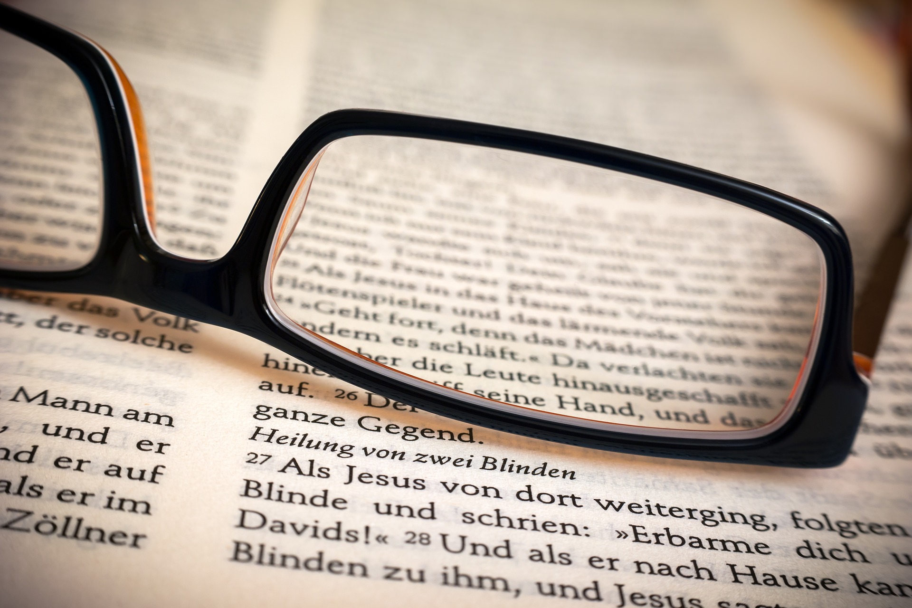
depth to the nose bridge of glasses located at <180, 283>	70 mm
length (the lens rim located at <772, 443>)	54 mm
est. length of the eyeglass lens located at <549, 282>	59 mm
